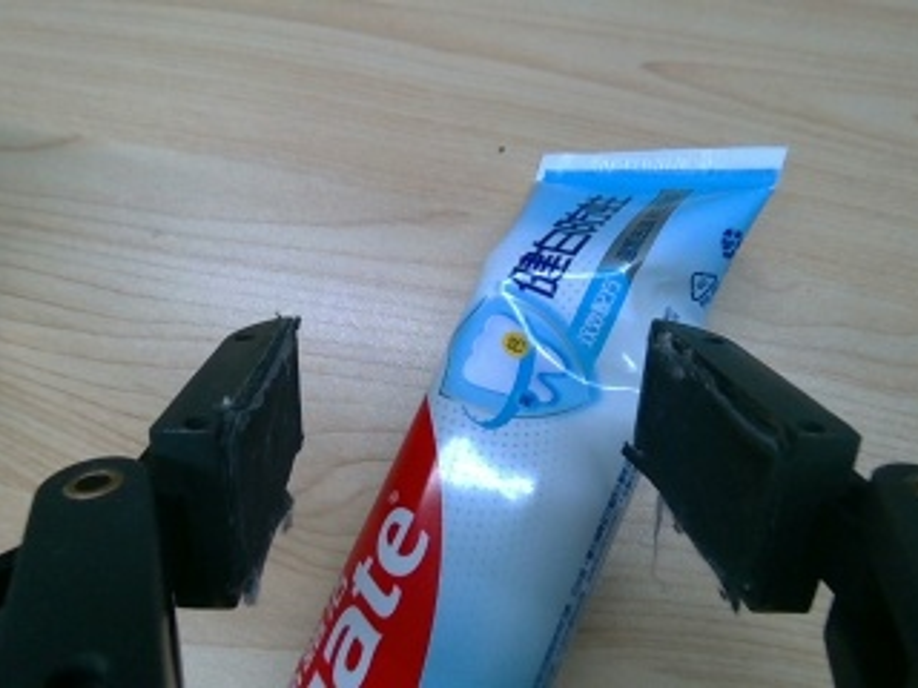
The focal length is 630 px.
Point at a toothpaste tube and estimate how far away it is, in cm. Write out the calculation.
Pixel: (486, 474)
Opposite edges: (443, 373), (623, 456)
Size in pixels = √((623 − 443)² + (456 − 373)²) = 198 px
Actual size ≈ 3.7 cm
Distance = focal length × actual size ÷ size in pixels = 630 × 3.7 ÷ 198 = 11.8 cm
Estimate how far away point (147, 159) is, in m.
0.17
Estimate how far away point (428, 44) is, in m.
0.19
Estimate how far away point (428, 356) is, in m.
0.15
